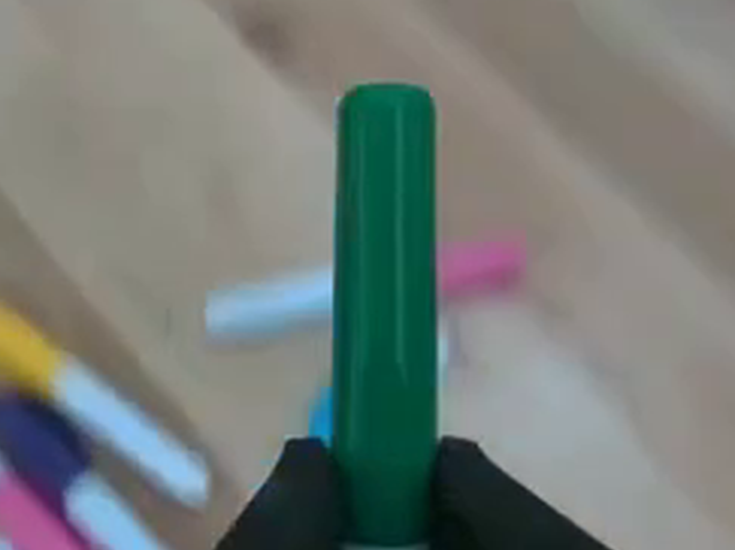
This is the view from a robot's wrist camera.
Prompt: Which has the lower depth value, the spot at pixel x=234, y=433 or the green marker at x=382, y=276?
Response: The green marker at x=382, y=276

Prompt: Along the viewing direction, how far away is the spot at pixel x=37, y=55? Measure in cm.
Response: Approximately 30.9 centimeters

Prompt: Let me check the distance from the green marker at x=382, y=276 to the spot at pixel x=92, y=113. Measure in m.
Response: Approximately 0.226 meters

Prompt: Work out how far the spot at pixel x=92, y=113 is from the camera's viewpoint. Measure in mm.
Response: Approximately 301 millimeters

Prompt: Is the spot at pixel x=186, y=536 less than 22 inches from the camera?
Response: Yes

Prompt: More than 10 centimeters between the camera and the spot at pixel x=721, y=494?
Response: Yes

